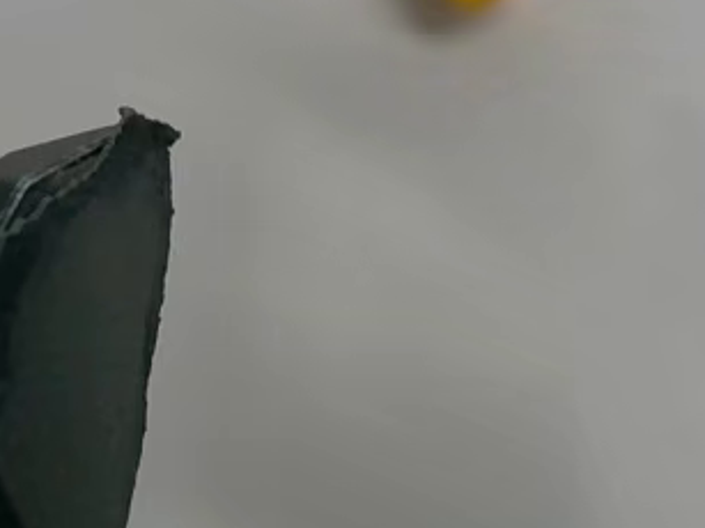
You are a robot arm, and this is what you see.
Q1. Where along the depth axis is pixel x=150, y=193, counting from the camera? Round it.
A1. 9 cm.

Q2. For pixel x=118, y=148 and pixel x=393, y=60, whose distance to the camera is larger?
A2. That's pixel x=393, y=60.

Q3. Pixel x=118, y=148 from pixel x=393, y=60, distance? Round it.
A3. Best guess: 8 cm.

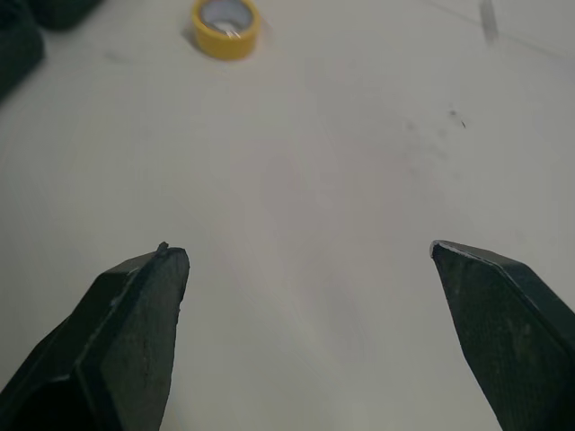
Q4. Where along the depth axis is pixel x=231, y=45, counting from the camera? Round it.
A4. 24 cm.

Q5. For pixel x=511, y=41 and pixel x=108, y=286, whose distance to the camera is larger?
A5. That's pixel x=511, y=41.

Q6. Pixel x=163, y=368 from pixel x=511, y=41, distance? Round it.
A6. Best guess: 37 cm.

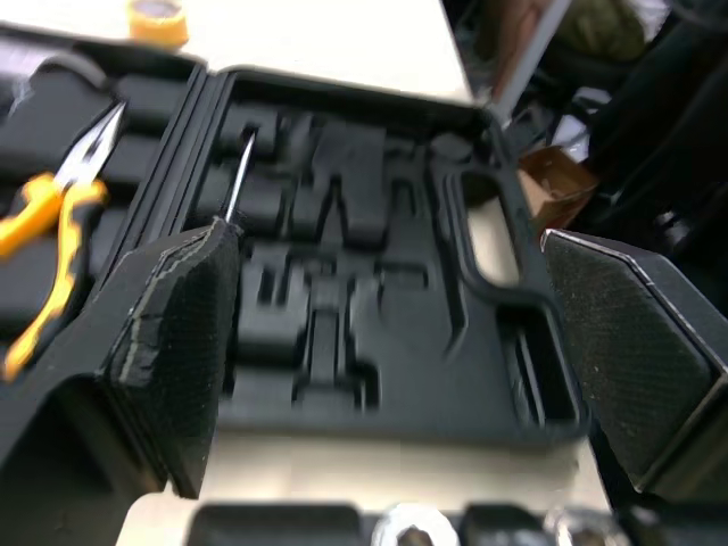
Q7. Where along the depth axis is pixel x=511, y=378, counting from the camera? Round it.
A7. 21 cm.

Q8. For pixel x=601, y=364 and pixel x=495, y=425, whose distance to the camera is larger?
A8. That's pixel x=495, y=425.

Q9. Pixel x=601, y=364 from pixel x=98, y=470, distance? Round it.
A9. Best guess: 8 cm.

